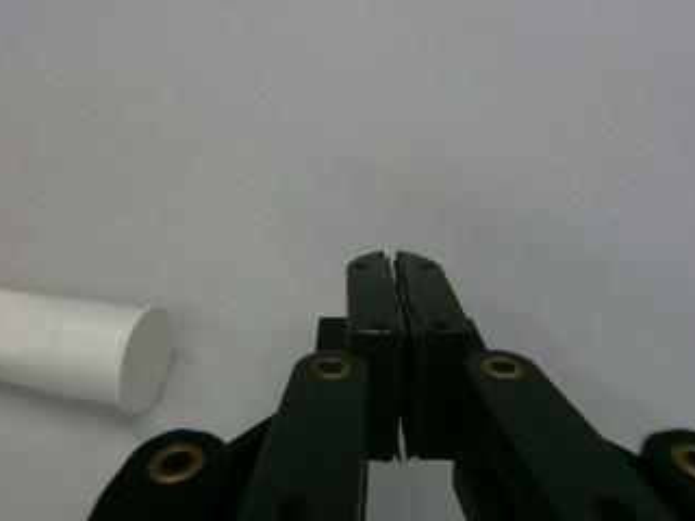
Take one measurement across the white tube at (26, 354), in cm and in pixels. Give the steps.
True span ≈ 2.2 cm
Opposite edges: (23, 387), (34, 297)
Span in pixels = √((34 − 23)² + (387 − 297)²) = 91 px
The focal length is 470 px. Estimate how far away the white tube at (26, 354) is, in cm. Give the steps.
Distance = focal length × true span ÷ span in pixels = 470 × 2.2 ÷ 91 = 11.4 cm
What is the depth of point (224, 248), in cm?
15.0
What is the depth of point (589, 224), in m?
0.161
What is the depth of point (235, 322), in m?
0.136
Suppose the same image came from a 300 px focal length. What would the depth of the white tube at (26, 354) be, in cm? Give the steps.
Distance = focal length × true span ÷ span in pixels = 300 × 2.2 ÷ 91 = 7.3 cm
